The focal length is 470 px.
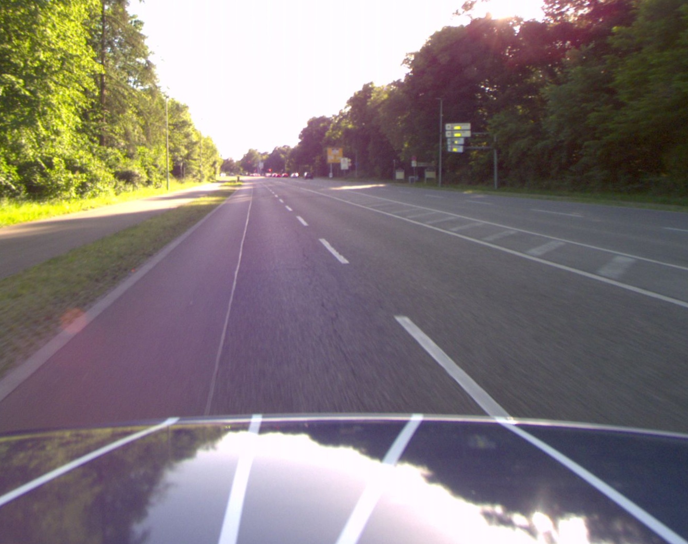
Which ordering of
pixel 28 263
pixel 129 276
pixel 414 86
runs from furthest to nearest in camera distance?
1. pixel 414 86
2. pixel 28 263
3. pixel 129 276

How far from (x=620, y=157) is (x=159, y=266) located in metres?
25.4

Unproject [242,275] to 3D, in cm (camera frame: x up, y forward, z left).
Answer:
(-7, 777, 170)

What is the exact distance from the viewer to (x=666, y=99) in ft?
70.2

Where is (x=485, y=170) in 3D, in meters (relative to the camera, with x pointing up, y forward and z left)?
(8.77, 42.01, -11.56)

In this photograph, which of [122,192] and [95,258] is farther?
[122,192]

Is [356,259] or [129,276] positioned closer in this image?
[129,276]

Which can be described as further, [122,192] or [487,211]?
[122,192]

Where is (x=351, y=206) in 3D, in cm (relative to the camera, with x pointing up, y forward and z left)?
(308, 2255, -22)

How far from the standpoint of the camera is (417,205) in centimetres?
2279

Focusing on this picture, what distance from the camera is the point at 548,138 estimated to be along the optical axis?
32594 millimetres

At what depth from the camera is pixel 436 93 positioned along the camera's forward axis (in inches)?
1838

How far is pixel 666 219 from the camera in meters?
15.8

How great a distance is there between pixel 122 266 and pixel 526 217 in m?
13.5

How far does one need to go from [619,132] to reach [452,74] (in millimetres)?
21521

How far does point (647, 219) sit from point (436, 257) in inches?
385

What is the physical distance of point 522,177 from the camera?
36276mm

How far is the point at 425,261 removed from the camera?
924 centimetres

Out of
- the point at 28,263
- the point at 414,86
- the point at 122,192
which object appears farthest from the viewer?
the point at 414,86

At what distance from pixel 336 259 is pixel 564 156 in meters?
25.8

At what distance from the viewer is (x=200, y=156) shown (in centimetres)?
6813

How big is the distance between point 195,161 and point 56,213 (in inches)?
1944

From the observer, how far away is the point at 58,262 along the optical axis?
27.2ft
